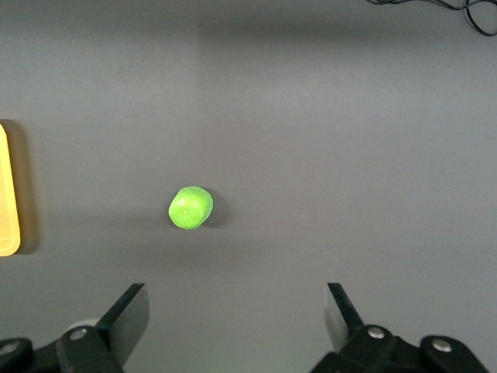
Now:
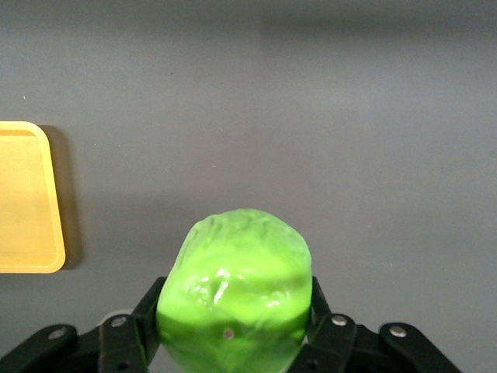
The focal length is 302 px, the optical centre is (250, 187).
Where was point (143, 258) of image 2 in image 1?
[94, 244]
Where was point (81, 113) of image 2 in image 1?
[38, 108]
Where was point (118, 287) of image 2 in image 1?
[71, 272]
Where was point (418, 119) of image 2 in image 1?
[344, 116]
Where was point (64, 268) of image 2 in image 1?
[18, 252]
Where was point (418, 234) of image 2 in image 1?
[350, 223]
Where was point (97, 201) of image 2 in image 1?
[52, 190]
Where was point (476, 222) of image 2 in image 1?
[403, 213]
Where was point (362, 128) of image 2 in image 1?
[292, 124]
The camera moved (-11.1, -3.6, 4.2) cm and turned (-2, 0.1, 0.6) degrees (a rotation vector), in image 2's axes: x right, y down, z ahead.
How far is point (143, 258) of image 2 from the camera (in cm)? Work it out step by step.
Match in image 1: (94, 244)
Lens distortion: small
Corrected for the turn = (94, 244) rotated by (2, -0.1, -0.6) degrees = (95, 235)
Disparity in x = 95 - 143 = -48 px
Pixels from centre = 95 - 250 = -155 px
Depth = (focal length · move right - pixels from centre · move ahead) / disparity = (302 · (-11.1) - (-155) · 4.2) / (-48) = (-3352.2 - (-651)) / (-48) = -2701.2 / (-48) = 56.3 cm
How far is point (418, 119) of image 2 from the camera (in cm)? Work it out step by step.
Match in image 1: (344, 116)
Lens distortion: small
Corrected for the turn = (344, 116) rotated by (2, -0.1, -0.6) degrees = (343, 104)
Disparity in x = 343 - 418 = -75 px
Pixels from centre = 343 - 250 = 93 px
Depth = (focal length · move right - pixels from centre · move ahead) / disparity = (302 · (-11.1) - 93 · 4.2) / (-75) = (-3352.2 - 390.6) / (-75) = -3742.8 / (-75) = 49.9 cm
